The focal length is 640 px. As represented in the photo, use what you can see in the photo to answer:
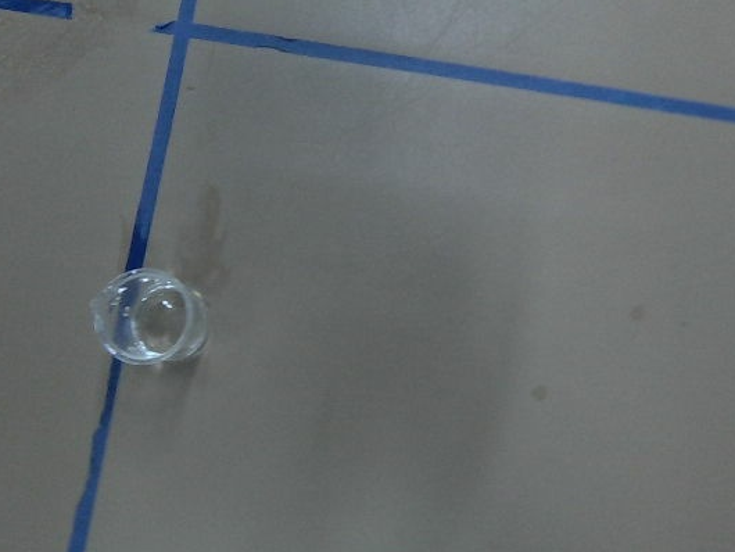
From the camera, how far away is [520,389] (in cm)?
39.0

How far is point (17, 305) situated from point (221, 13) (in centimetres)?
22.0

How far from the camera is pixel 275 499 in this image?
377mm

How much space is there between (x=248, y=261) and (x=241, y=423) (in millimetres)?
98

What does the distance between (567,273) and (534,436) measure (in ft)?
0.334

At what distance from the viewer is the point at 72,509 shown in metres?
0.371

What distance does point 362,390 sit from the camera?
38.6 centimetres

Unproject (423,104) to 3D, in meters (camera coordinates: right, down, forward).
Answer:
(0.036, -0.108, 0.408)

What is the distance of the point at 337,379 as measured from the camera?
38.6 cm

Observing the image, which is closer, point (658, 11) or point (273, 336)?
point (273, 336)

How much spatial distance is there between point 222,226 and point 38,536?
0.689 ft

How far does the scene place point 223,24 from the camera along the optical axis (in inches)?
16.10

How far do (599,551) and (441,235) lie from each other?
0.212 meters

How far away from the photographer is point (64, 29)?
0.404 meters

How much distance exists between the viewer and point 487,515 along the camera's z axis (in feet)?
1.249

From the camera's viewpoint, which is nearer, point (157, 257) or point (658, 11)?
point (157, 257)

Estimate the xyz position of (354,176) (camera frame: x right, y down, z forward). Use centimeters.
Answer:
(-0.8, -6.2, 40.1)

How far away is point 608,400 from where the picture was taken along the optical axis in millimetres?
392

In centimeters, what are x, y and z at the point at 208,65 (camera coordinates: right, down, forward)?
(-10.0, -13.2, 40.5)

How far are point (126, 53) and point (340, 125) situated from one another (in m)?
0.142

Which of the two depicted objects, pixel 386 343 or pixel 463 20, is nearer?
pixel 386 343
